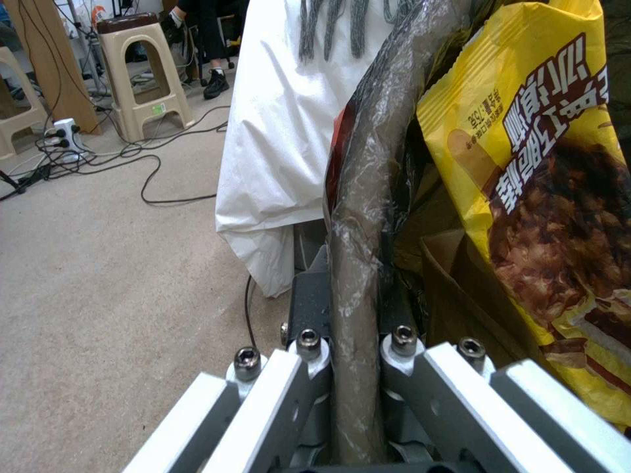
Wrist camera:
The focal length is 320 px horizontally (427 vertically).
Ranking the spot at (73, 185) and the spot at (180, 234) by distance from the camera, which comes out farther? Reply in plain English.
The more distant is the spot at (73, 185).

Tell me the distance from the viewpoint to the spot at (284, 96). Reply in plain English.
The spot at (284, 96) sits about 40.5 centimeters away.

As seen in the photo, which lies farther from the camera: the spot at (177, 315) or the spot at (112, 175)? Reply in plain English.
The spot at (112, 175) is the more distant one.

Could you estimate how far the spot at (73, 168) is from the camera? Reply in plain English.
Roughly 130.1 centimeters.

What distance is the spot at (219, 74) from the camera at? Reply in plain English.
191.1 centimeters or so.

Find the distance between the spot at (180, 234) and the spot at (73, 168). Reply in plain English.
It's about 79.7 centimeters.

